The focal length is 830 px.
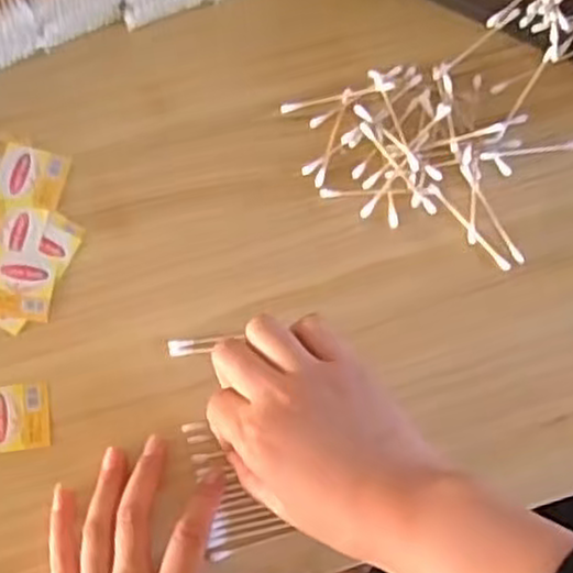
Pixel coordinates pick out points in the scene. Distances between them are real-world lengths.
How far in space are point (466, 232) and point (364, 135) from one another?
0.290 feet

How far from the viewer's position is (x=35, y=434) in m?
0.466

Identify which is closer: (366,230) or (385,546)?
(385,546)

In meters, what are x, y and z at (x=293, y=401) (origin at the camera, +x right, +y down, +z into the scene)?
(0.003, 0.056, 0.398)

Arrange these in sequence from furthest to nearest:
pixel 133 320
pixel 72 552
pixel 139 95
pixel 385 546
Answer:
pixel 139 95
pixel 133 320
pixel 72 552
pixel 385 546

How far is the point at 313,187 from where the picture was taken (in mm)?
522

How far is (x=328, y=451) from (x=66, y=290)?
202mm

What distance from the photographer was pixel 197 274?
49.9 centimetres

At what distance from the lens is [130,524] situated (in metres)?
0.420

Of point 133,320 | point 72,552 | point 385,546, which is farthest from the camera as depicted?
point 133,320

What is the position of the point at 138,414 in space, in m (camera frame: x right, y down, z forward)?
(-0.087, 0.074, 0.472)

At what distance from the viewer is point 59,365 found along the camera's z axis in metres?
0.479

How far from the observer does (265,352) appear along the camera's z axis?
0.416 meters

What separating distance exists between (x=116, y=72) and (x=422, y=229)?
0.223 m

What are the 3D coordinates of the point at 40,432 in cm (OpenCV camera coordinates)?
(-14.3, 8.5, 46.6)

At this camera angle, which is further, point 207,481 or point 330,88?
point 330,88

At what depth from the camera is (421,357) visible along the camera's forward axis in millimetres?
491

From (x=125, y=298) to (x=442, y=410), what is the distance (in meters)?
0.197

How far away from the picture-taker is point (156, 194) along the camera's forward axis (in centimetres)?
51.2

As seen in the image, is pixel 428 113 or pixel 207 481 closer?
pixel 207 481

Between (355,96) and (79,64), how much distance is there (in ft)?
0.597

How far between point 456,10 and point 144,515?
1.265ft

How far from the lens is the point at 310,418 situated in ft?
1.286
